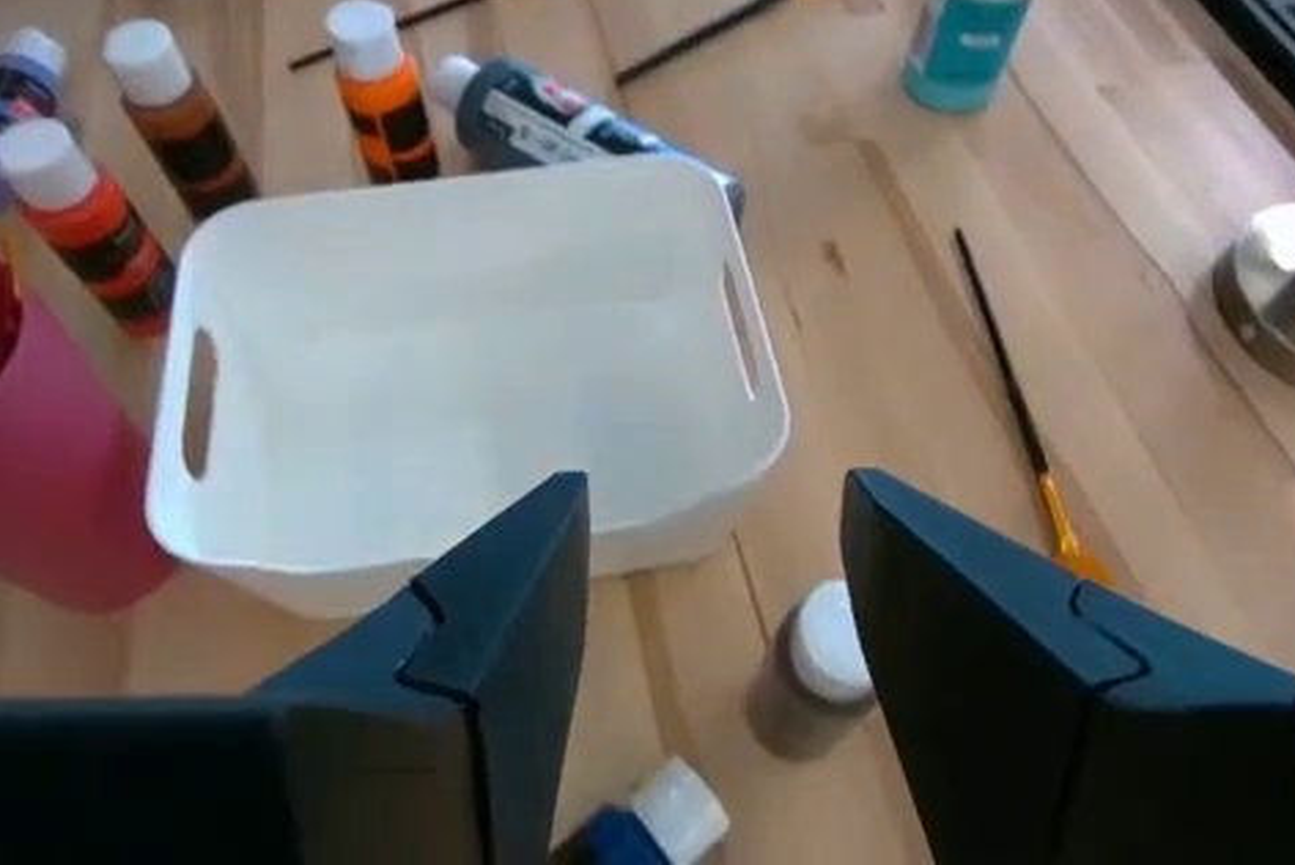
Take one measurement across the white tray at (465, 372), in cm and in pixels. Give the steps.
Physical size ≈ 19.8 cm
Opposite edges: (156, 427), (773, 347)
Size in the image = √((773 − 156)² + (427 − 347)²) = 622 px
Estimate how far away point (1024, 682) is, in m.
0.068
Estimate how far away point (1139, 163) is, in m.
0.451
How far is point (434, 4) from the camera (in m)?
0.514
